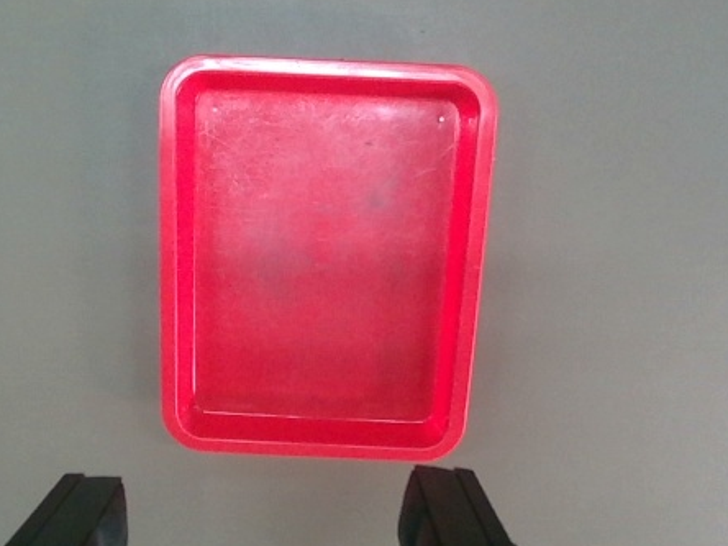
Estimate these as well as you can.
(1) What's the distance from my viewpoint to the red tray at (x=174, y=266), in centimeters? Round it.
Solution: 52cm.
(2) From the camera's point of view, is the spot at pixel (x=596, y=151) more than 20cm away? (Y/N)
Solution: Y.
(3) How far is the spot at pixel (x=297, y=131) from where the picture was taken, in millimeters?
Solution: 526mm.
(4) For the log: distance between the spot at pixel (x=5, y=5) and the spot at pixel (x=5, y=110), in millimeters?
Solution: 83mm.
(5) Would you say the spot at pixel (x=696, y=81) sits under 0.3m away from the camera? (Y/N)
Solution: N.
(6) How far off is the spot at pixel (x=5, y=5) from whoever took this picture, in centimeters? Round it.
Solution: 49cm.
